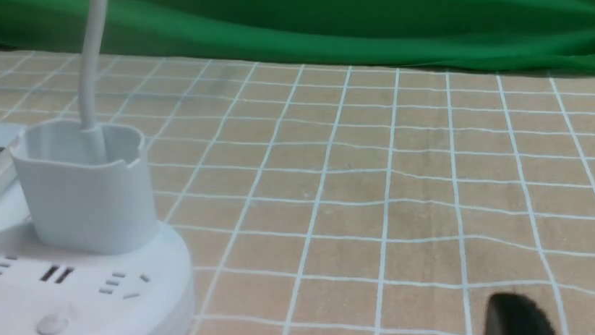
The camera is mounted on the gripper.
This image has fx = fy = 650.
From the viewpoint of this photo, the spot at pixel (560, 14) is 621 millimetres away.
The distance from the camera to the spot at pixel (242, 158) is 502 millimetres.
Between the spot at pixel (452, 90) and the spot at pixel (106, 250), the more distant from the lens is the spot at pixel (452, 90).
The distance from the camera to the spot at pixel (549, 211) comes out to 440 millimetres.
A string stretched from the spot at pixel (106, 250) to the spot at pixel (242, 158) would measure 163 millimetres.
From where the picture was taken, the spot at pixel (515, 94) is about 586 millimetres away.
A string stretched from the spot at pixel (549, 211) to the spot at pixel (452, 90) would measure 186 millimetres.
